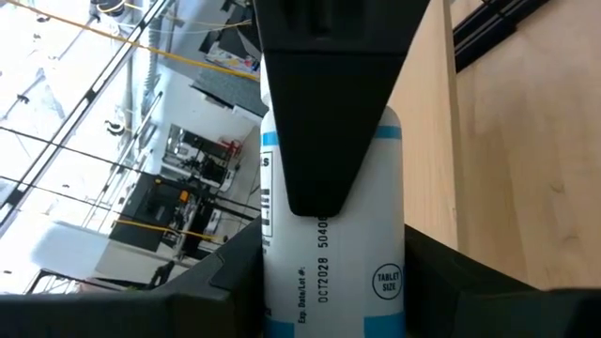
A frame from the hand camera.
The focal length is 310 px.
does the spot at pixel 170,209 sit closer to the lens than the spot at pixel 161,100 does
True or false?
true
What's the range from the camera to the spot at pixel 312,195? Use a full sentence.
Measured from the camera, the spot at pixel 312,195 is 0.067m away.
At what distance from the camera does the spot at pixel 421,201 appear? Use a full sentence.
Looking through the camera, the spot at pixel 421,201 is about 0.241m away.
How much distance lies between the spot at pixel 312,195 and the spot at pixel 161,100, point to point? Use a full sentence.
The 3D distance between the spot at pixel 312,195 and the spot at pixel 161,100 comes to 4.842m.
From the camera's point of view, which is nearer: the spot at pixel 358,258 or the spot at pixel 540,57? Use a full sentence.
The spot at pixel 358,258 and the spot at pixel 540,57 differ in depth, and the closer of them is the spot at pixel 358,258.
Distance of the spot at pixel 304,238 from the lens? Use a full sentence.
The camera's distance to the spot at pixel 304,238 comes out to 0.070m.
